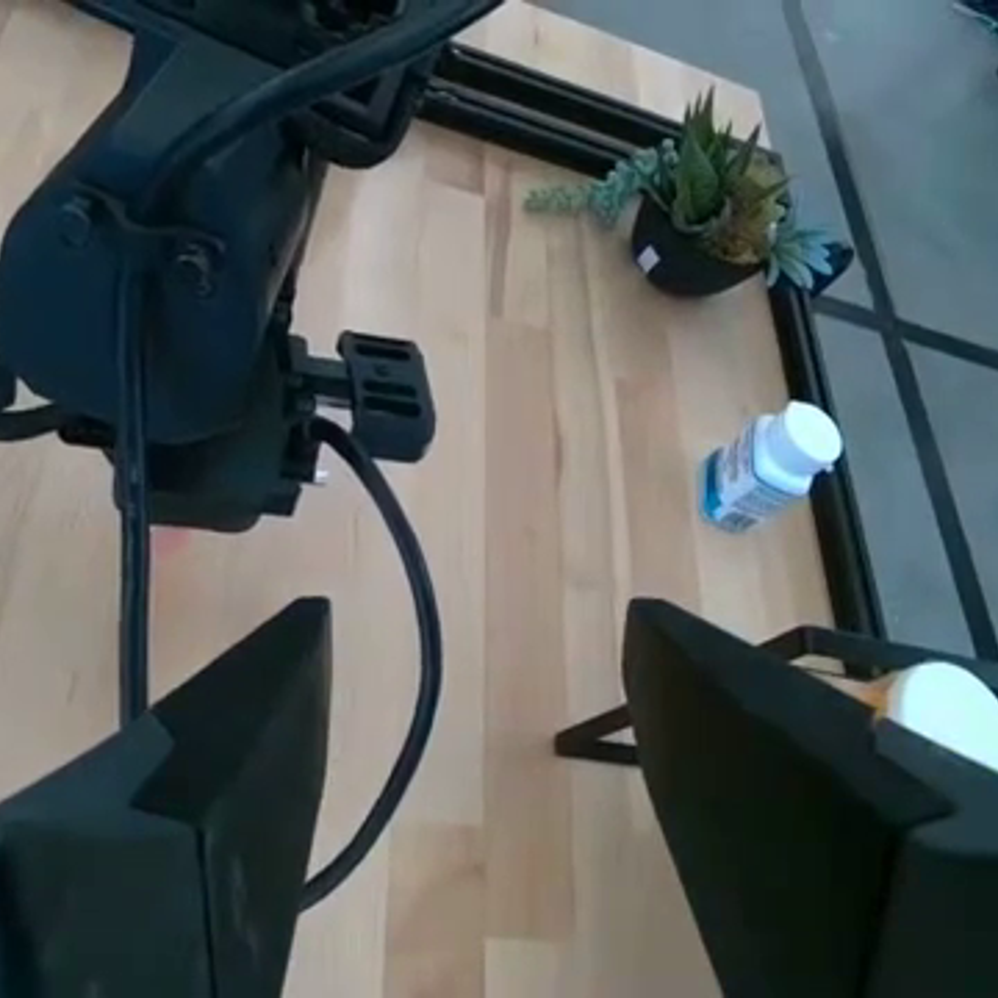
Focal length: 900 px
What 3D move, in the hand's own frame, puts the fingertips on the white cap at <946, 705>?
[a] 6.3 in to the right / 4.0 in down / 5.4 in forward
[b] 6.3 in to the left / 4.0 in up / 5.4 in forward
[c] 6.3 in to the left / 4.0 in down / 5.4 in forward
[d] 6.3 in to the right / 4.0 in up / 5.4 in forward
[a]
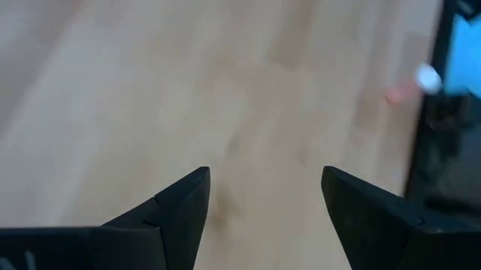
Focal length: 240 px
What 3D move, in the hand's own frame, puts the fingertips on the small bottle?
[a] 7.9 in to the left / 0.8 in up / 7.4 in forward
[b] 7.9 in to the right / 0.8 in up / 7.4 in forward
[b]
